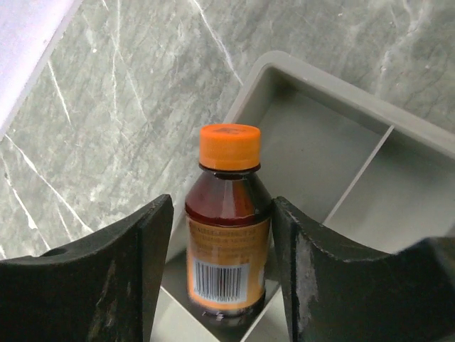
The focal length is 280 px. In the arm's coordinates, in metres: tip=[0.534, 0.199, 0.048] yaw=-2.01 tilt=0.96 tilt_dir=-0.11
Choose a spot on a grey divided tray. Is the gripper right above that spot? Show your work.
Grey divided tray: pixel (362, 165)
Going straight down, the gripper lands at: (227, 200)
Gap right in the picture ≈ 0.066 m
Gap up in the picture ≈ 0.019 m
Picture right, in the arm's axes = (cos(yaw), sin(yaw)) = (cos(-2.01), sin(-2.01)) = (-0.425, -0.905)
Picture up, in the arm's axes = (-sin(yaw), cos(yaw)) = (0.905, -0.425)
Move = gap right × picture right + gap up × picture up = 0.066 × (-0.425, -0.905) + 0.019 × (0.905, -0.425) = (-0.011, -0.068) m
Target = tip + move = (0.534, 0.199) + (-0.011, -0.068) = (0.523, 0.131) m
Length of the move = √((-0.011)² + (-0.068)²) = 0.069 m
Lined up (within 0.02 m)? 0.069 ≥ 0.02, so no
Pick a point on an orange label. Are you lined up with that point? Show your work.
Orange label: pixel (226, 258)
Going straight down, the gripper lands at: (227, 200)
Gap right in the picture ≈ 0.010 m
Gap up in the picture ≈ -0.023 m
Picture right, in the arm's axes = (cos(yaw), sin(yaw)) = (cos(-2.01), sin(-2.01)) = (-0.425, -0.905)
Picture up, in the arm's axes = (-sin(yaw), cos(yaw)) = (0.905, -0.425)
Move = gap right × picture right + gap up × picture up = 0.010 × (-0.425, -0.905) + (-0.023) × (0.905, -0.425) = (-0.025, 0.001) m
Target = tip + move = (0.534, 0.199) + (-0.025, 0.001) = (0.509, 0.200) m
Length of the move = √((-0.025)² + 0.001²) = 0.025 m
Lined up (within 0.02 m)? 0.025 ≥ 0.02, so no
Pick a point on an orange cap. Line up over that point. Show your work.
Orange cap: pixel (229, 146)
Going straight down, the gripper lands at: (227, 200)
Gap right in the picture ≈ 0.014 m
Gap up in the picture ≈ 0.027 m
Picture right, in the arm's axes = (cos(yaw), sin(yaw)) = (cos(-2.01), sin(-2.01)) = (-0.425, -0.905)
Picture up, in the arm's axes = (-sin(yaw), cos(yaw)) = (0.905, -0.425)
Move = gap right × picture right + gap up × picture up = 0.014 × (-0.425, -0.905) + 0.027 × (0.905, -0.425) = (0.018, -0.024) m
Target = tip + move = (0.534, 0.199) + (0.018, -0.024) = (0.552, 0.175) m
Length of the move = √(0.018² + (-0.024)²) = 0.030 m
Lined up before moving (within 0.02 m)? 0.030 ≥ 0.02, so no
